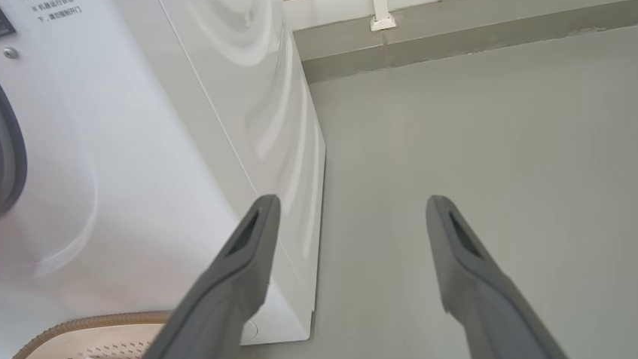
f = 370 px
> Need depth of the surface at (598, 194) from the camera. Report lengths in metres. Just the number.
0.592
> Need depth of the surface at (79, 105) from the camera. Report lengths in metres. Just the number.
0.277
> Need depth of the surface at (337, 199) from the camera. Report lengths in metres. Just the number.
0.748
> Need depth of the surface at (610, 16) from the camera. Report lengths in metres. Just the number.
0.963
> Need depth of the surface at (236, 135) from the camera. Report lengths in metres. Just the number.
0.377
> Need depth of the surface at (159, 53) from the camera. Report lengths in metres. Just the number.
0.270
